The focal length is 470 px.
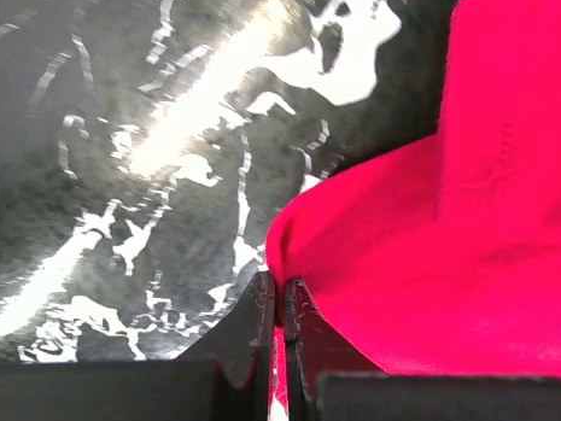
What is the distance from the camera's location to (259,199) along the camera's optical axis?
0.159 metres

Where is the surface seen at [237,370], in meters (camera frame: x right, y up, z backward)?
(-0.007, -0.027, -0.078)

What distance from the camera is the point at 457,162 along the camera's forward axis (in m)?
0.136

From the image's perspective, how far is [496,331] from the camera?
15.9 centimetres

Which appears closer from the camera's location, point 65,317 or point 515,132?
point 515,132

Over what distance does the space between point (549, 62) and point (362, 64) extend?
50 mm

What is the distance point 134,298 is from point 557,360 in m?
0.158

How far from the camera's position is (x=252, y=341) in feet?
0.307

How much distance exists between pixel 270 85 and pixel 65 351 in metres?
0.143

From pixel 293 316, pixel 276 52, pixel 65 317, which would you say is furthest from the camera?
pixel 65 317

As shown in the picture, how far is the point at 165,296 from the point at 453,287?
10.5 centimetres

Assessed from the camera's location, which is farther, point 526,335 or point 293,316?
point 526,335

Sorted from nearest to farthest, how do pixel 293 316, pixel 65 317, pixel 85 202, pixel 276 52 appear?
pixel 293 316 < pixel 276 52 < pixel 85 202 < pixel 65 317

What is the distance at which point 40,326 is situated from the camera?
0.197 meters

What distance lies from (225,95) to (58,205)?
3.05 inches

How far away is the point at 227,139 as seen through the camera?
6.10 inches

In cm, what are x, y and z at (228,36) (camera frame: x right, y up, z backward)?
(-1.6, 5.2, -14.4)

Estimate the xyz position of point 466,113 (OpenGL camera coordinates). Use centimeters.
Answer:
(5.2, 2.7, -13.0)

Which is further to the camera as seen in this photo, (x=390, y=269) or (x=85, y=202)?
(x=85, y=202)

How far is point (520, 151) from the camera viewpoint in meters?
0.134

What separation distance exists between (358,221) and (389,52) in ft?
0.166

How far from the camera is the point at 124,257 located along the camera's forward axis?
177mm

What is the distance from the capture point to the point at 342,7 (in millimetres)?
136
